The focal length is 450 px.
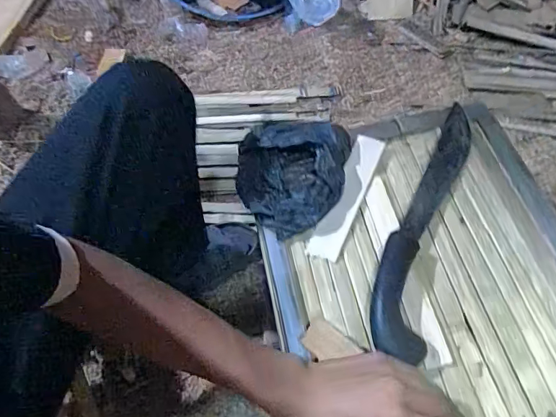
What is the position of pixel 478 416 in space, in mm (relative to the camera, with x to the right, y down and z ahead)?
(193, 200, 422)

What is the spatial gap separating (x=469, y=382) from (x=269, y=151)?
340mm

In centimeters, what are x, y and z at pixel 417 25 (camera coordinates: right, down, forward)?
(40.9, -53.7, 129.7)

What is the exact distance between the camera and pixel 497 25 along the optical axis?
1239mm

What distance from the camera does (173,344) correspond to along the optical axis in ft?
1.26

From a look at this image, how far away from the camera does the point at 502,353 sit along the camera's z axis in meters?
0.45

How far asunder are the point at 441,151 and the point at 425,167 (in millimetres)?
28

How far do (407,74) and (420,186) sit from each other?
718 mm

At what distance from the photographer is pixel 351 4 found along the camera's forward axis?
138.7 centimetres

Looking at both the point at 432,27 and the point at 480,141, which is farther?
the point at 432,27

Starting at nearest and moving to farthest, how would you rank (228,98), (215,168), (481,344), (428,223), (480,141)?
1. (481,344)
2. (428,223)
3. (480,141)
4. (215,168)
5. (228,98)

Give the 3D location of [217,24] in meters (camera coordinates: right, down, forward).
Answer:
(-0.179, -0.546, 1.336)

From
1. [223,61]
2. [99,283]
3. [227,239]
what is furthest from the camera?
[223,61]

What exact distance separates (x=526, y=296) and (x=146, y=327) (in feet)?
1.29

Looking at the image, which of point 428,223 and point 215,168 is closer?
point 428,223

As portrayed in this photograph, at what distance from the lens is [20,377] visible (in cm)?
52.7

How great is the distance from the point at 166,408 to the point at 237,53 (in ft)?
3.05

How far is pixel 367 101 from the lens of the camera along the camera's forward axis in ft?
3.73

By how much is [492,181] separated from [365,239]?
178 mm

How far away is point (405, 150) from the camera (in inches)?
22.96

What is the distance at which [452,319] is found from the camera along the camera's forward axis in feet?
1.54

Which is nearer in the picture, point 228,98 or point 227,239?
point 227,239

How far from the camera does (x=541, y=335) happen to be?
452 mm
